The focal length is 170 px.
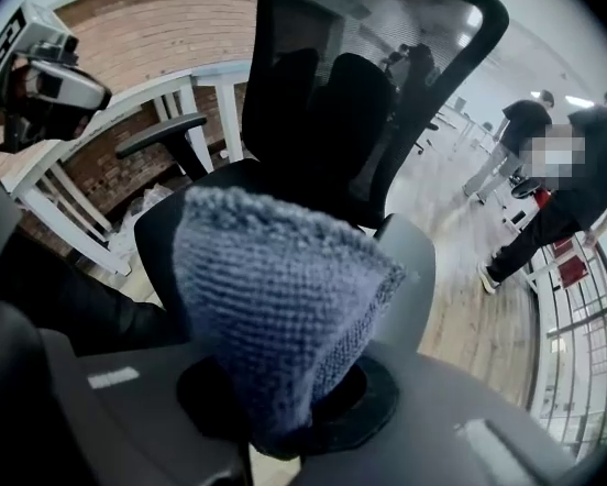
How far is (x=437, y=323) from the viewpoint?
2.529 ft

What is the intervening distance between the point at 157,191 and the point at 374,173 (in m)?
1.167

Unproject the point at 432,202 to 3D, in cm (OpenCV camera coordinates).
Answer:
(122.4, -38.0, 134.9)

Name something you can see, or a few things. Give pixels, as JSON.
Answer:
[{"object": "blue-grey knitted cloth", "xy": [278, 297]}]

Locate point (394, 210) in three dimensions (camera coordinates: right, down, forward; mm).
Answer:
(700, -250, 1196)

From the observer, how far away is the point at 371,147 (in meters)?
0.283

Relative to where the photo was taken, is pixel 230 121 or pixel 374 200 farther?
pixel 230 121

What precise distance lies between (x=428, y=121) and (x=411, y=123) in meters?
0.028

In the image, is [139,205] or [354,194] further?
[139,205]

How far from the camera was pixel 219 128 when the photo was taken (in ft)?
3.955

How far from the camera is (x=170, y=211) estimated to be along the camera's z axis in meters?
0.372

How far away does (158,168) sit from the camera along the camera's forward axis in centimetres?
97.6

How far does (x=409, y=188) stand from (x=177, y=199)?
68.15 inches

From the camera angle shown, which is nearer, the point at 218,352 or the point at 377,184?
the point at 218,352

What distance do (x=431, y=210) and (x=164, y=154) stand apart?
226.8 centimetres

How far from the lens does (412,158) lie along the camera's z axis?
5.744 ft

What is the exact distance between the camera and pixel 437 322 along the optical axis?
774 mm

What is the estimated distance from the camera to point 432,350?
69.0 centimetres
